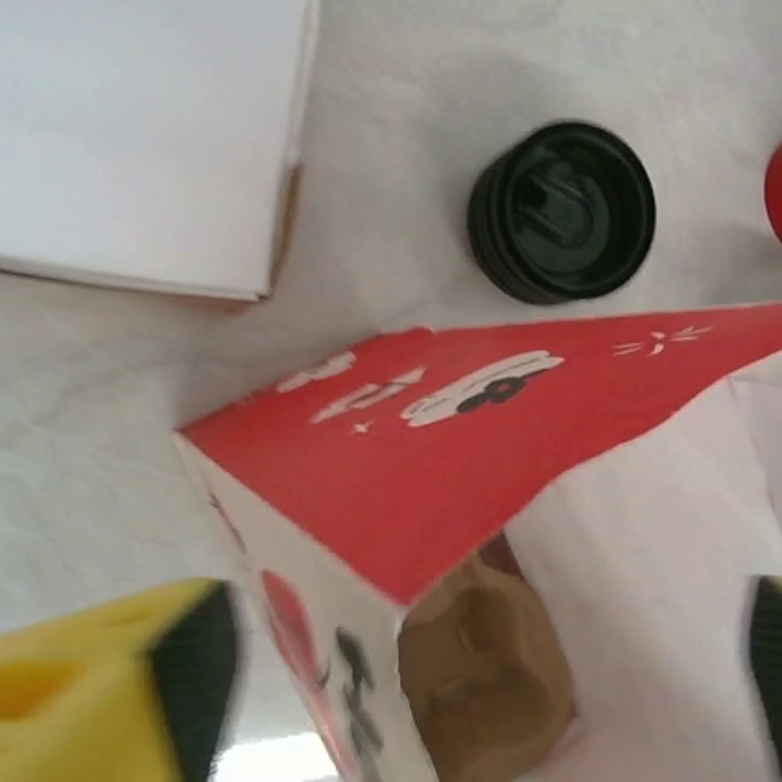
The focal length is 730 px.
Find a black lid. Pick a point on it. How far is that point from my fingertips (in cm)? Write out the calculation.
Where the fingertips would meet: at (493, 616), depth ≈ 9.3 cm
Black lid: at (563, 235), depth ≈ 37.5 cm
Forward = object depth − fingertip depth = 37.5 − 9.3 = 28.2 cm
Right of the fingertips ≈ 3.8 cm
Down from the fingertips ≈ -9.0 cm
Distance = √(forward² + right² + down²) = √(28.2² + 3.8² + (-9.0)²) = 29.8 cm
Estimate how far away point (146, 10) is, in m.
0.272
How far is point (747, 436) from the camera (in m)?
0.193
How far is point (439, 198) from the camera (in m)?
0.388
